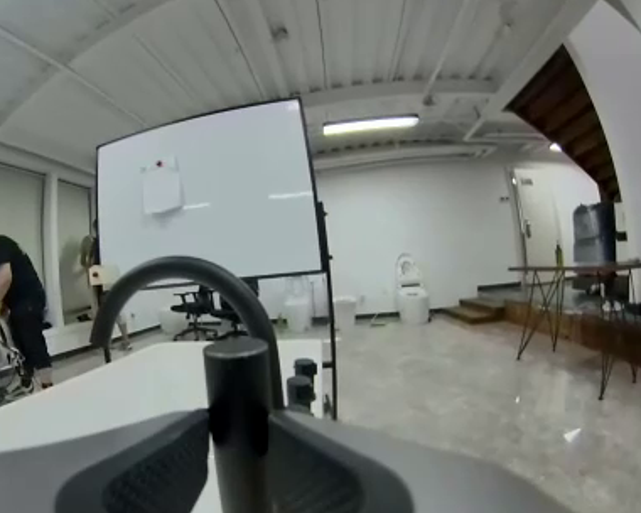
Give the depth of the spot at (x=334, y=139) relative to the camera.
About 414.9 cm
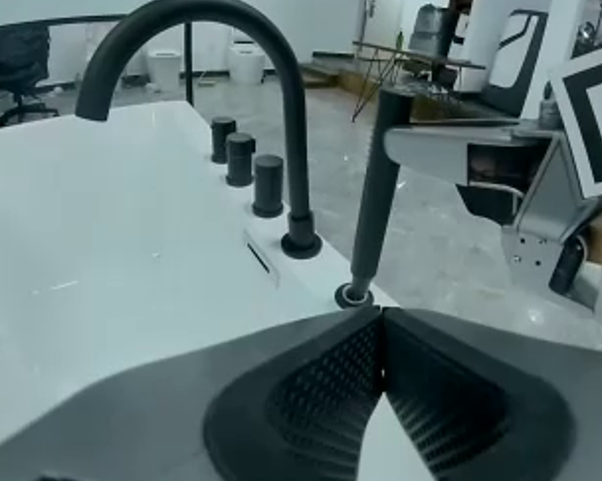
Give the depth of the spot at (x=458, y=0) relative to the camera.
About 330.7 cm
